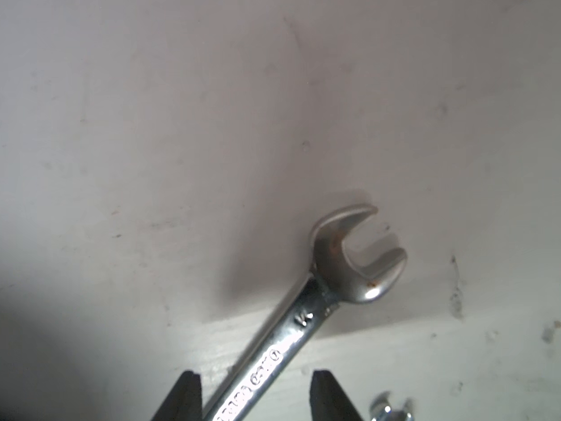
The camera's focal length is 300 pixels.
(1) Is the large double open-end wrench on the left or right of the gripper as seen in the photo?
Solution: Right
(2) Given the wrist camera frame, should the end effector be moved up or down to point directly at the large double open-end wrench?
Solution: Up
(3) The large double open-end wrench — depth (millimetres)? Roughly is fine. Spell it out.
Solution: One hundred four millimetres
